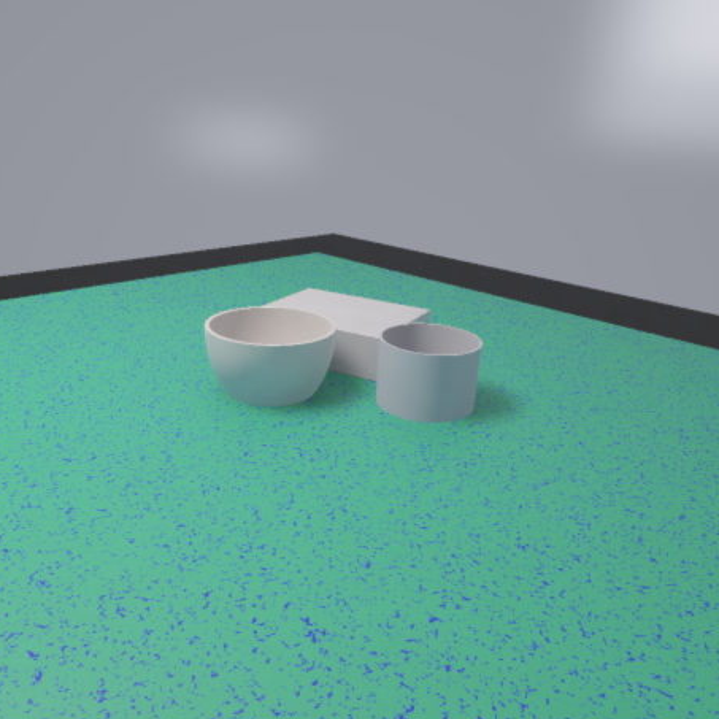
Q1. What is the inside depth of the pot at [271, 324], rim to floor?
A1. Around 6.1 centimetres.

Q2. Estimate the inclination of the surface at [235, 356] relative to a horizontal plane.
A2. Around 85°.

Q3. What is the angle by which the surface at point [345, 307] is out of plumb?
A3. Around 90°.

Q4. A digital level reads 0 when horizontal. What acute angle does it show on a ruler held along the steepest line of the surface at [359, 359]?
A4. Around 90°.

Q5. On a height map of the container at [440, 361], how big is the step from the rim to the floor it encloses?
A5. Around 6.0 centimetres.

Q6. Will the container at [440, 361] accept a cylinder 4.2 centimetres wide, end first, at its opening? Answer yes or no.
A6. Yes.

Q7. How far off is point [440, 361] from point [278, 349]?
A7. Around 13.6 centimetres.

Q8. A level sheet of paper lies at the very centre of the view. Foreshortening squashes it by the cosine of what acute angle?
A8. Around 70°.

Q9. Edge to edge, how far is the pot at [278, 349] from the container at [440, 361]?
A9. Around 4.0 centimetres.

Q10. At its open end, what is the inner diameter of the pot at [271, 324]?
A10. Around 11.2 centimetres.

